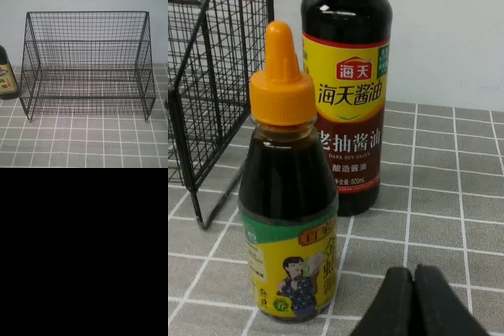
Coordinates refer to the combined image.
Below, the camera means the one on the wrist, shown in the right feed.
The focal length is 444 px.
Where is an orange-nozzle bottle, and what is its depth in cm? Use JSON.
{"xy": [287, 195], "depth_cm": 23.4}
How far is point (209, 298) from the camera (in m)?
0.304
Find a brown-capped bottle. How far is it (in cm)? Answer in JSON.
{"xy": [348, 107], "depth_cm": 32.3}
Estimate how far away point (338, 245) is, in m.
0.356
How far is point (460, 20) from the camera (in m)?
0.524
